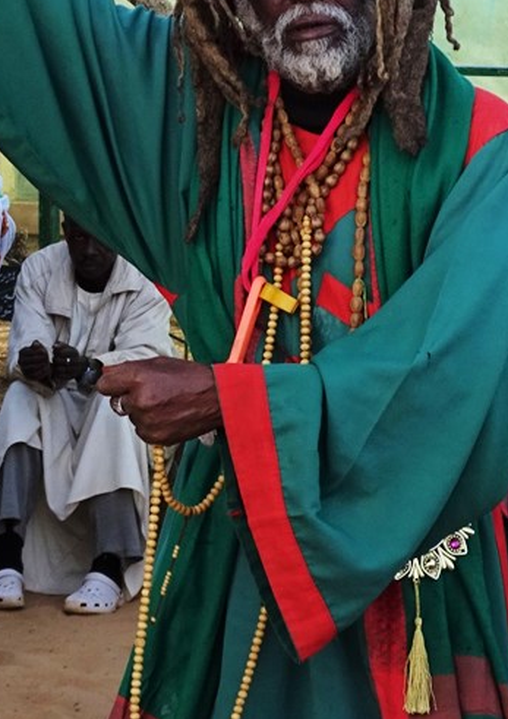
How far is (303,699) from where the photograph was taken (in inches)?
119

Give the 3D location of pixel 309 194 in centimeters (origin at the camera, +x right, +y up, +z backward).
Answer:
(9, 27, -306)

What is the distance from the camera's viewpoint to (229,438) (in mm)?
2700

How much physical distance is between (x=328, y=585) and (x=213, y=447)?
447mm

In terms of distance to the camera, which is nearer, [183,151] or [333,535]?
[333,535]

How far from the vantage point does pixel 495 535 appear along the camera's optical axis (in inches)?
123

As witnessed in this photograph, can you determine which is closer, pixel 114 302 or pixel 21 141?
pixel 21 141

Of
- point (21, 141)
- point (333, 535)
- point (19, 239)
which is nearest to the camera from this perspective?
point (333, 535)

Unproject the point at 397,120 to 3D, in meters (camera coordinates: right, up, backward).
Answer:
(0.23, 0.39, -3.00)

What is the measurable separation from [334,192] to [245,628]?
2.39ft

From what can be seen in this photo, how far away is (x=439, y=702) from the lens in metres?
2.94

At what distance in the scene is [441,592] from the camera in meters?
3.01

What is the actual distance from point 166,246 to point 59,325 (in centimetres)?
515

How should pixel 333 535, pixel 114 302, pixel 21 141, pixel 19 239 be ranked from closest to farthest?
pixel 333 535
pixel 21 141
pixel 114 302
pixel 19 239

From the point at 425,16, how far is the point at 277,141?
33 cm

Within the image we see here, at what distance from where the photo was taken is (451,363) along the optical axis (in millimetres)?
2743

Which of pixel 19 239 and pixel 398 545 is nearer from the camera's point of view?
pixel 398 545

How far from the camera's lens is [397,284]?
3021mm

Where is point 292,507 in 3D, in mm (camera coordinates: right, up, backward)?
(55, -213, -2696)

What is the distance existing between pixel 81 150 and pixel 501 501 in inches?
37.6

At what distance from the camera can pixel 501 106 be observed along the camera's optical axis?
3.05 meters

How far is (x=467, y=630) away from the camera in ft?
9.88

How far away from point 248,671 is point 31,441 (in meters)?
5.26
